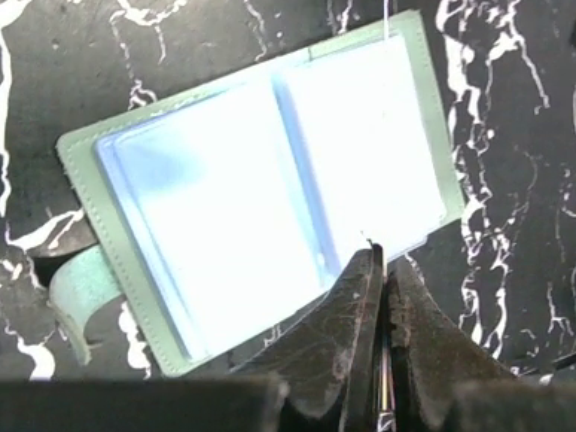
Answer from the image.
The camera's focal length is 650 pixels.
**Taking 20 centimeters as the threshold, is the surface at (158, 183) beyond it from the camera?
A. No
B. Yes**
B

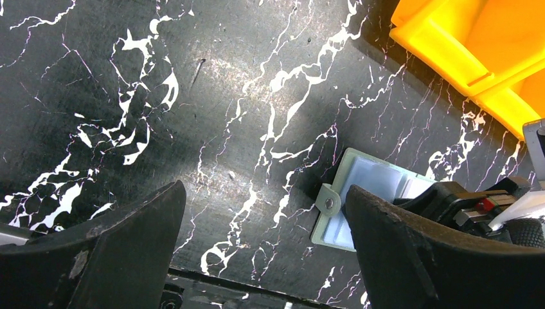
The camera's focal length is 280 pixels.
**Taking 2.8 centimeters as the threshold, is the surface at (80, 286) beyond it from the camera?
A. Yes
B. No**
A

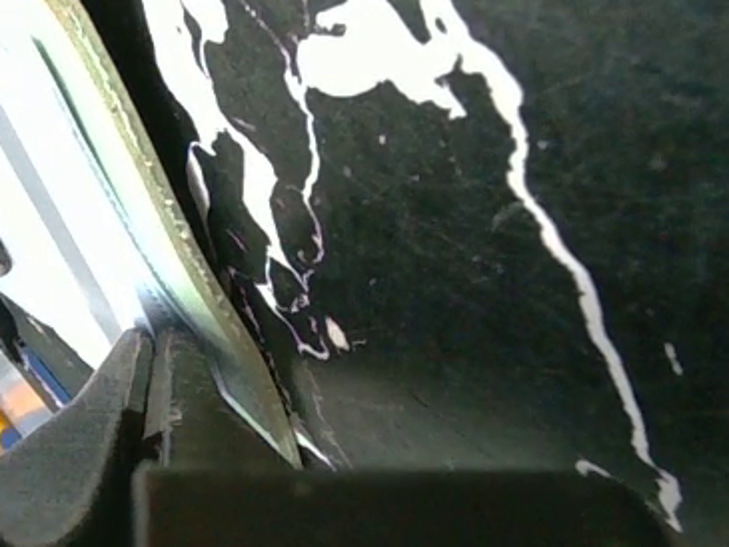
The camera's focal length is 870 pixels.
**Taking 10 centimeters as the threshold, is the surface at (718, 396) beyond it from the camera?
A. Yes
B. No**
B

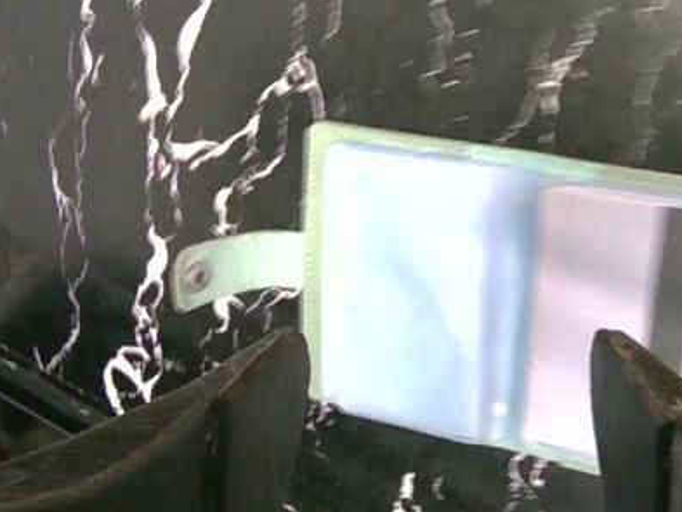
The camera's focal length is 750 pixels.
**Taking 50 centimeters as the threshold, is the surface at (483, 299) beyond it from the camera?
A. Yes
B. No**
B

